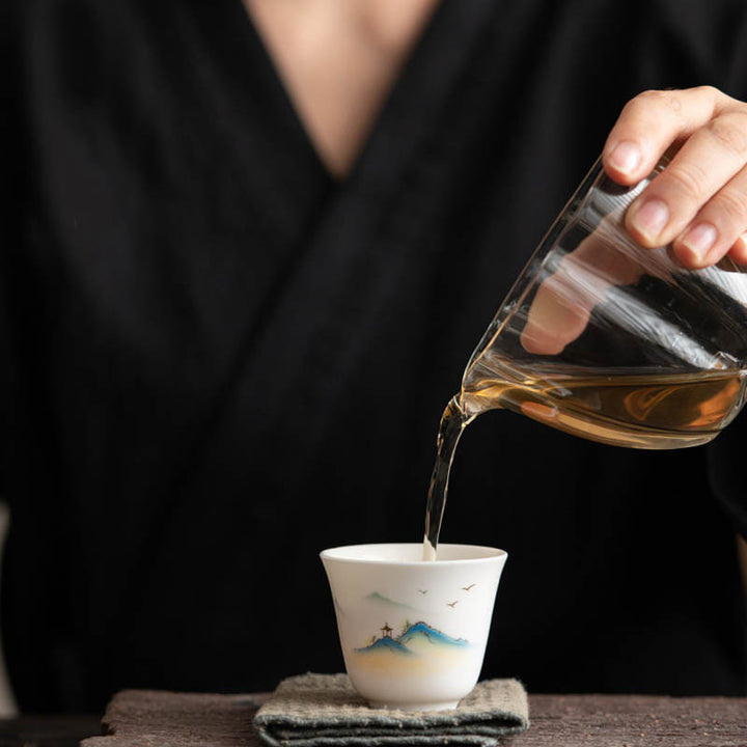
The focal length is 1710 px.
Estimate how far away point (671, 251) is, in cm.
55.5
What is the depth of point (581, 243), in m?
0.548
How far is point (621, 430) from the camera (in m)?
0.592
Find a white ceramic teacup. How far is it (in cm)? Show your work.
Position in the image: (414, 620)
Opposite edges: (399, 544), (429, 710)
Span in the image = √((429 − 399)² + (710 − 544)²) = 169 px
Real span ≈ 5.7 cm
Depth = focal length × real span / span in the image = 1710 × 5.7 / 169 = 57.7 cm
